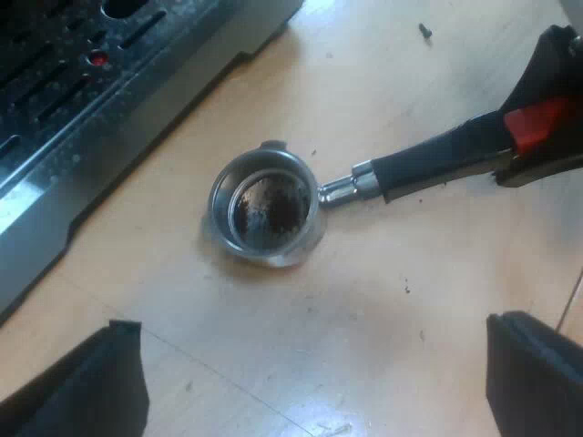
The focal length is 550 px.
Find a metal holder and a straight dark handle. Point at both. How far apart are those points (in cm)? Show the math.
Metal holder: pixel (264, 209), depth ≈ 31.6 cm
Straight dark handle: pixel (437, 159), depth ≈ 28.7 cm
Gap across the image ≈ 9.5 cm
Depth gap = 31.6 − 28.7 = 2.9 cm
Total distance = √(gap across the image² + depth gap²) = √(9.5² + 2.9²) = 9.9 cm
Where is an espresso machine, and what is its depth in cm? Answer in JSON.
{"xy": [91, 91], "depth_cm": 28.8}
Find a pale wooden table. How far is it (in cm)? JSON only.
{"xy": [410, 300], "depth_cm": 31.1}
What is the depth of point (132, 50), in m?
0.30
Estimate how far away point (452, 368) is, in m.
0.30
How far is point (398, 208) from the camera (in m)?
0.34
